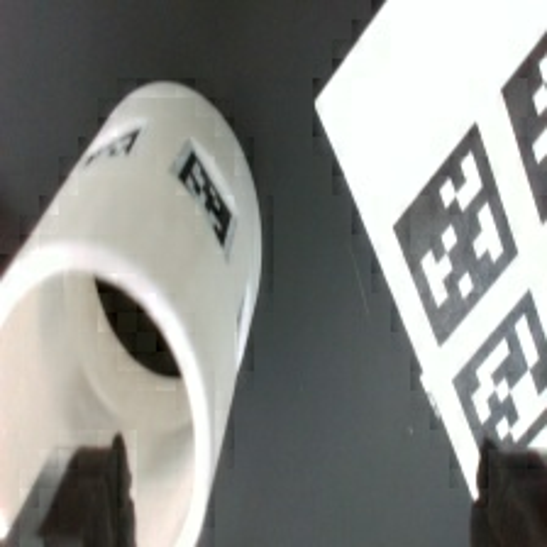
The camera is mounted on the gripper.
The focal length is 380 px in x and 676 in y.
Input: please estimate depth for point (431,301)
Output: ~205 mm
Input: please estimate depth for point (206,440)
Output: ~100 mm
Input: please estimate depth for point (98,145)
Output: ~143 mm
